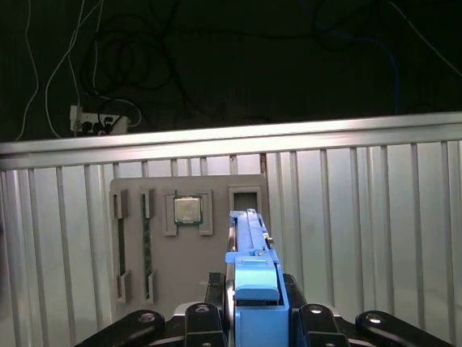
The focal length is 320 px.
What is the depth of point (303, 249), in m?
0.430
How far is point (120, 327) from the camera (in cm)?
9.8
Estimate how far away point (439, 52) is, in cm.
124.2
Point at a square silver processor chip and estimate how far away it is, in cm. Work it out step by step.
Position in the image: (187, 207)
Endpoints: (174, 210), (200, 210)
Size in pixels = 200 - 174 = 26 px
Physical size ≈ 3.4 cm
Depth = focal length * physical size / size in pixels = 320 * 3.4 / 26 = 41.8 cm
